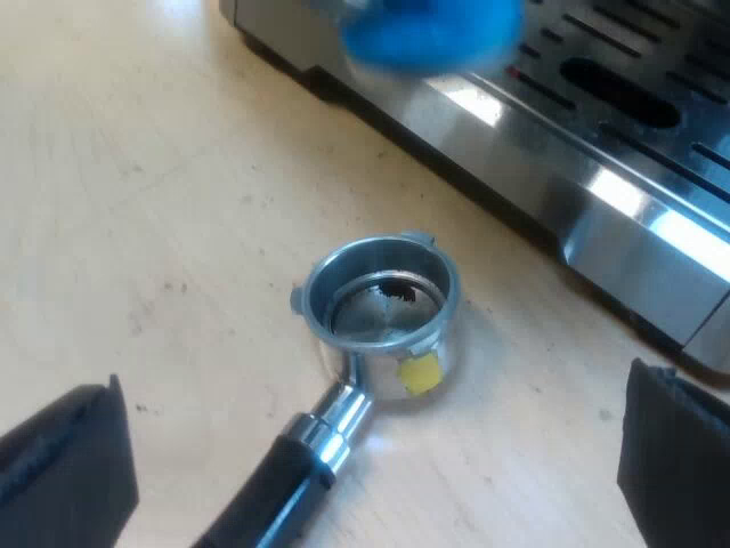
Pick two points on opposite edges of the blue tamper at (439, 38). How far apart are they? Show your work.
Actual size ~ 4.9 cm
Edges: (341, 38), (519, 38)
Apparent size = 519 - 341 = 178 px
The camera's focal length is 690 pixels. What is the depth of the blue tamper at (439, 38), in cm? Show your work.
Depth = focal length * actual size / apparent size = 690 * 4.9 / 178 = 19.0 cm
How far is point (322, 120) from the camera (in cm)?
35.9
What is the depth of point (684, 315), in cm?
26.3
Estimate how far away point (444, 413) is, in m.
0.27
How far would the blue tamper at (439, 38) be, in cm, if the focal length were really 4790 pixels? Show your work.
Depth = focal length * actual size / apparent size = 4790 * 4.9 / 178 = 131.9 cm
